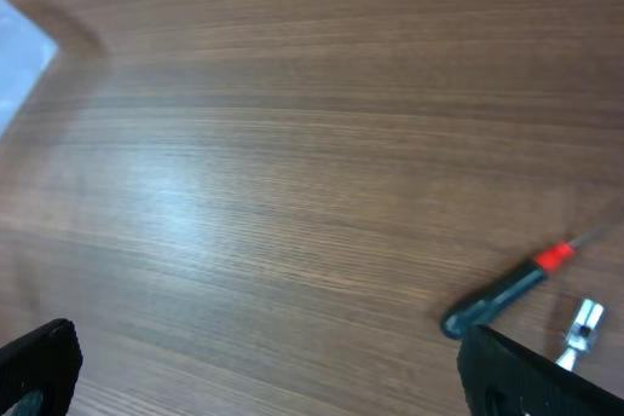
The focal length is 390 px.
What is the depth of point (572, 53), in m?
0.295
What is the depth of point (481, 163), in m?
0.298
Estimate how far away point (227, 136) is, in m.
0.377
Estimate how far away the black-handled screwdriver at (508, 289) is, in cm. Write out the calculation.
True span ≈ 12.8 cm
Opposite edges: (443, 330), (604, 231)
Apparent span = √((604 − 443)² + (330 − 231)²) = 189 px
Depth = focal length × true span ÷ apparent span = 390 × 12.8 ÷ 189 = 26.4 cm
